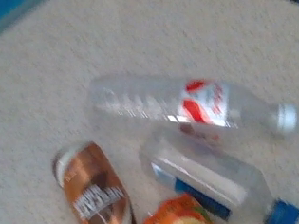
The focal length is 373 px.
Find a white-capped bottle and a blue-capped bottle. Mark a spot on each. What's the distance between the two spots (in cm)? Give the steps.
White-capped bottle: pixel (185, 104), depth ≈ 39.3 cm
Blue-capped bottle: pixel (214, 177), depth ≈ 35.9 cm
Difference across the image ≈ 7.8 cm
Depth difference = 39.3 - 35.9 = 3.4 cm
Straight-line distance = √(difference across the image² + depth difference²) = √(7.8² + 3.4²) = 8.5 cm
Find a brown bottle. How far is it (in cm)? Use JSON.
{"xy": [97, 201], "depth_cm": 35.4}
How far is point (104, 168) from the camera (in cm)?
37.5
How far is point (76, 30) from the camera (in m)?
0.565
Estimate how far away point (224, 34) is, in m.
0.519
